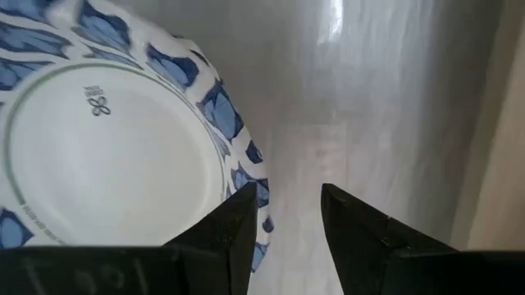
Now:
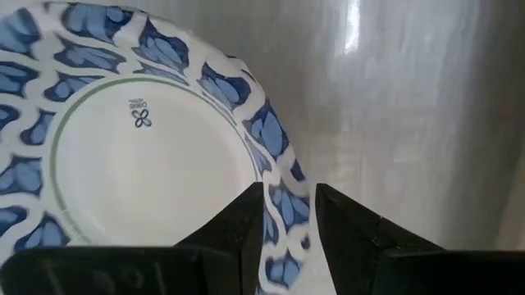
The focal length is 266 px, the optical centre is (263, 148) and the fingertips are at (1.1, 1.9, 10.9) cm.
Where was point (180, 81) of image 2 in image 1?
[134, 65]
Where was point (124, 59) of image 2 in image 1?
[68, 42]
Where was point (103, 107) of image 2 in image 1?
[57, 95]
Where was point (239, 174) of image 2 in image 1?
[203, 160]
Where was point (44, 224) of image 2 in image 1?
[2, 220]
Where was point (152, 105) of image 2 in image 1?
[109, 92]
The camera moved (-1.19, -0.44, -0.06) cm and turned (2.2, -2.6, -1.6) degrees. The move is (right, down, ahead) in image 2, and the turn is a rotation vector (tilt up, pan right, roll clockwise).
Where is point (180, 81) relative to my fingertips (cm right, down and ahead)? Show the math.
Same point in image 1: (134, 65)
Lens distortion: small
Without the rotation = (134, 65) rotated by (-2.2, 2.6, 1.6) degrees = (152, 74)
Shift in x = 152 − 180 = -28 px
Pixels from centre = 152 − 263 = -111 px
Depth = (focal length × move right − pixels from centre × move ahead) ÷ shift = (266 × (-1.19) − (-111) × (-0.06)) ÷ (-28) = (-316.54 − 6.66) ÷ (-28) = -323.2 ÷ (-28) = 11.5 cm
Right of the camera = (x − centre x) × depth ÷ focal length = (180 − 263) × 11.5 ÷ 266 = -3.6 cm
Down from the camera = (y − centre y) × depth ÷ focal length = (81 − 148) × 11.5 ÷ 266 = -2.9 cm
Offset = (right, down, depth) − fingertips = (-3.6, -2.9, 11.5) − (1.1, 1.9, 10.9) = (-4.7, -4.8, 0.6) cm
Would the fingertips close on that exact spot? no
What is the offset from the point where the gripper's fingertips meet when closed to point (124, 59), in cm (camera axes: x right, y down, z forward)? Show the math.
Same point in image 1: (68, 42)
Lens distortion: small
Without the rotation = (68, 42) rotated by (-2.2, 2.6, 1.6) degrees = (91, 52)
Shift in x = 91 − 124 = -33 px
Pixels from centre = 91 − 263 = -172 px
Depth = (focal length × move right − pixels from centre × move ahead) ÷ shift = (266 × (-1.19) − (-172) × (-0.06)) ÷ (-33) = (-316.54 − 10.32) ÷ (-33) = -326.86 ÷ (-33) = 9.9 cm
Right of the camera = (x − centre x) × depth ÷ focal length = (124 − 263) × 9.9 ÷ 266 = -5.2 cm
Down from the camera = (y − centre y) × depth ÷ focal length = (59 − 148) × 9.9 ÷ 266 = -3.3 cm
Offset = (right, down, depth) − fingertips = (-5.2, -3.3, 9.9) − (1.1, 1.9, 10.9) = (-6.3, -5.2, -1.0) cm
Would the fingertips close on that exact spot? no
